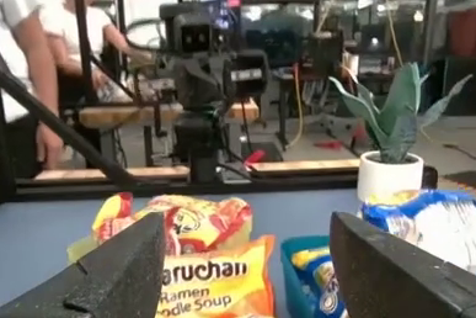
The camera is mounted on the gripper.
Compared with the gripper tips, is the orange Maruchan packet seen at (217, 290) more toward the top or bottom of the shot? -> The orange Maruchan packet seen at (217, 290) is nearer the bottom of the shot than the gripper tips.
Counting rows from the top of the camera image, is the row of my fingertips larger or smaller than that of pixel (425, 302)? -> The row number is smaller for the fingertips.
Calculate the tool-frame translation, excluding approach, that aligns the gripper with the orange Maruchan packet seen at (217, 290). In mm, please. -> You'd move 13 millimetres to the left and 127 millimetres down.
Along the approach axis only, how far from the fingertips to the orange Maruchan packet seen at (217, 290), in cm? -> 14 centimetres ahead.
